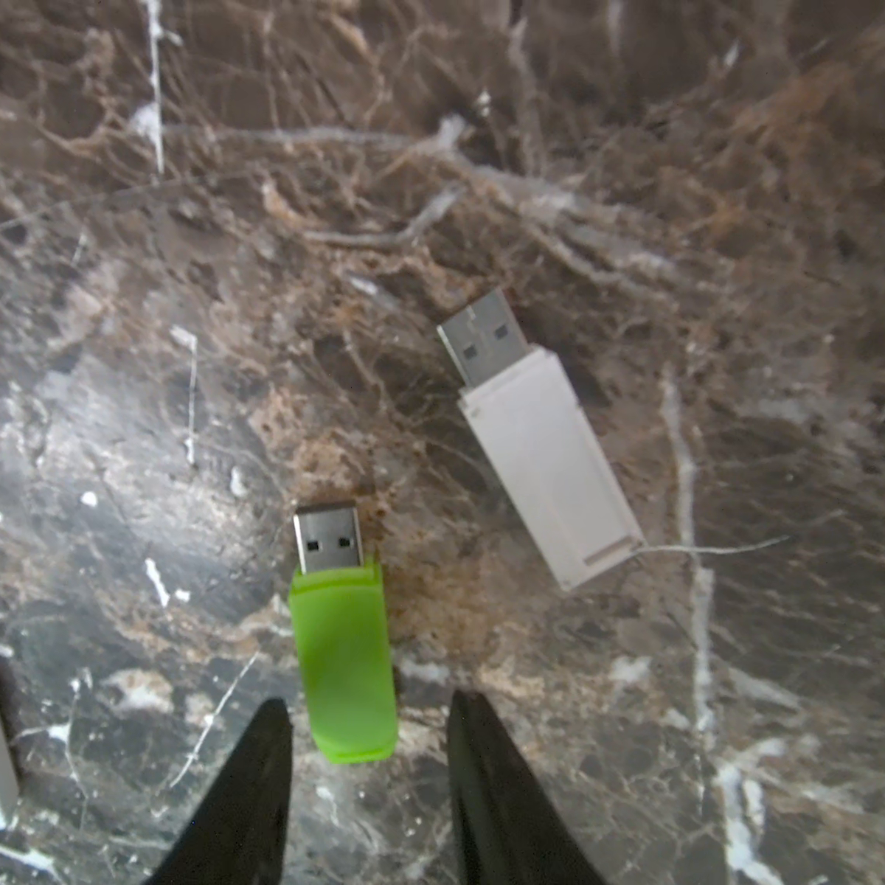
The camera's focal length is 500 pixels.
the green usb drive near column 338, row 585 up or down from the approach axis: up
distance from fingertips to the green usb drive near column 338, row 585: 1.0 in
